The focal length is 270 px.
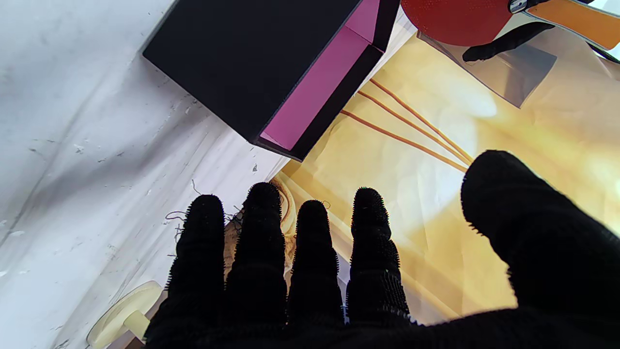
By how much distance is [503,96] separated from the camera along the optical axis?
0.792 m

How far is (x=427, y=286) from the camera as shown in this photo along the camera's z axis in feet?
1.756

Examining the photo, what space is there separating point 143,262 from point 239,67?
26.8cm

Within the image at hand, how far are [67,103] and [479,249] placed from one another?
69.4cm

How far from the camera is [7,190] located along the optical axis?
12.0cm

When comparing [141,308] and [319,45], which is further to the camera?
[141,308]

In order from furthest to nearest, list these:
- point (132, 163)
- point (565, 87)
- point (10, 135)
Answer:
1. point (565, 87)
2. point (132, 163)
3. point (10, 135)

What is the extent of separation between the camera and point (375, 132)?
2.206 feet

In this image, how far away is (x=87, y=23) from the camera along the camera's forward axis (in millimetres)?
105

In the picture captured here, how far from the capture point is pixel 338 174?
2.021 feet

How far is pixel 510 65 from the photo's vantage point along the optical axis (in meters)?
0.839

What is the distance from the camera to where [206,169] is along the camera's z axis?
27.1 cm

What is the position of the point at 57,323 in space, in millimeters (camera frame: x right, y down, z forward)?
(-217, 129, 225)

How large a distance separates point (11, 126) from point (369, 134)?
24.89 inches

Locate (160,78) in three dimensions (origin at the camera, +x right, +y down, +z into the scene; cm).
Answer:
(-8.5, -5.5, 15.2)

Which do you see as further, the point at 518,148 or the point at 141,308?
the point at 518,148

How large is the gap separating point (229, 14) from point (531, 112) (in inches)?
38.01

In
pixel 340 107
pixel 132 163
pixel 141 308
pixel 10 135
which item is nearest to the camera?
pixel 10 135

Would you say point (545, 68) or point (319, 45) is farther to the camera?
point (545, 68)

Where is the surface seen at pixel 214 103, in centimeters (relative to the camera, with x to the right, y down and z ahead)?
(-4.4, -3.3, 12.4)

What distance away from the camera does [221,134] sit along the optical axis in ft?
0.819

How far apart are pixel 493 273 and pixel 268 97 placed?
65.0cm

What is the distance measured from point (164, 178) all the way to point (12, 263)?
10.0 cm
